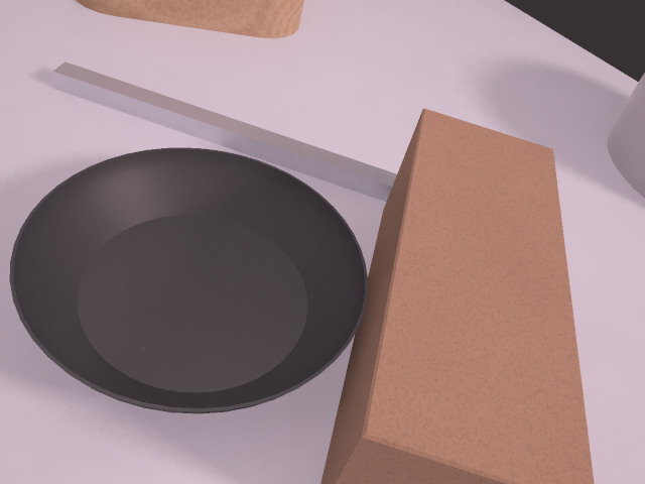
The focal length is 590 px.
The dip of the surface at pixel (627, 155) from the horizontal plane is 85°.
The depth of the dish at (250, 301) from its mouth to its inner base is 1 in.
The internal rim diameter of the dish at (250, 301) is 5 in.
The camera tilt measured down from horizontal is 44°.
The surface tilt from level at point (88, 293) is 0°.
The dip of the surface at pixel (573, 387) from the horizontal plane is 0°.
